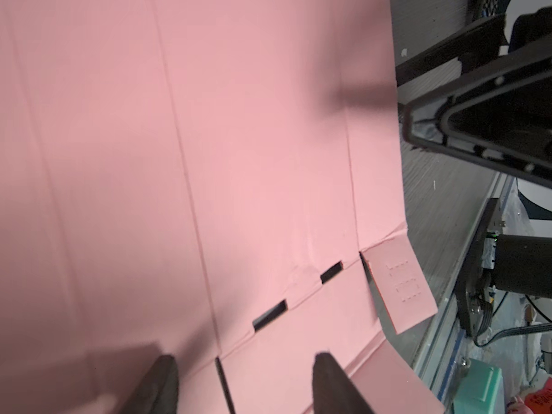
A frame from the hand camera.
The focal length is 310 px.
- nearer to lens (the spot at pixel x=79, y=336 / the spot at pixel x=473, y=306): the spot at pixel x=79, y=336
- closer: the spot at pixel x=380, y=288 or the spot at pixel x=51, y=290: the spot at pixel x=51, y=290
- the spot at pixel x=545, y=50–the spot at pixel x=473, y=306 distance: 301 mm
- the spot at pixel x=17, y=132 or the spot at pixel x=545, y=50 in front: the spot at pixel x=17, y=132
- distance between the spot at pixel x=380, y=288 and the spot at pixel x=72, y=294: 152 mm
